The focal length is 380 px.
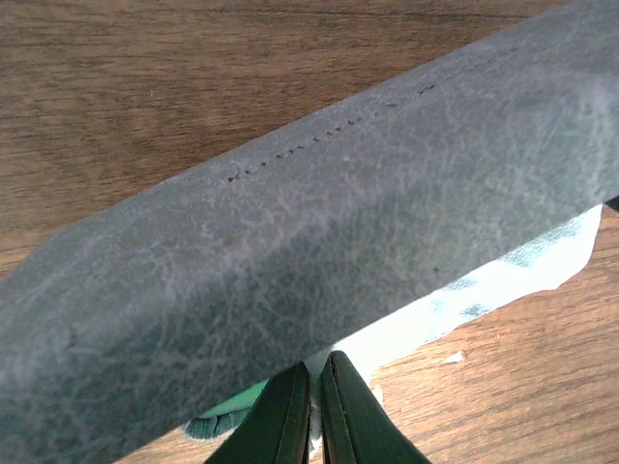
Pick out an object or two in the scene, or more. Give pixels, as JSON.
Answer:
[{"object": "case", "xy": [319, 243]}, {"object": "light-blue cloth", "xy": [484, 291]}]

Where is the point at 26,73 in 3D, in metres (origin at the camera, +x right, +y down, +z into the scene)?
(-0.077, -0.043, 0.100)

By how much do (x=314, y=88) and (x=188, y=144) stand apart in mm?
43

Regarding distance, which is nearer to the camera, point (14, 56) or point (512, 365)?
point (14, 56)

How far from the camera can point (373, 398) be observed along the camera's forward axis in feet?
0.222

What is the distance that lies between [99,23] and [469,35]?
11.3cm

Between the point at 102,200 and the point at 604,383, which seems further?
the point at 604,383

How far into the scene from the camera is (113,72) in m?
0.105

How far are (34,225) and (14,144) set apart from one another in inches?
0.92

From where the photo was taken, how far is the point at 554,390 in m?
0.182

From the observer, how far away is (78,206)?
4.38 inches

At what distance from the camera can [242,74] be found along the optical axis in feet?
0.369

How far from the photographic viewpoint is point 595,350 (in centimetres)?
18.1

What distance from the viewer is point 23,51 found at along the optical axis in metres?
0.099

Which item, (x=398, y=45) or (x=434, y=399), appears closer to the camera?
(x=398, y=45)

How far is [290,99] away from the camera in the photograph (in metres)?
0.118

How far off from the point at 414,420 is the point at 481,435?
0.131 feet

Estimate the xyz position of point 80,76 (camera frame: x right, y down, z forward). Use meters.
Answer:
(-0.064, -0.044, 0.103)
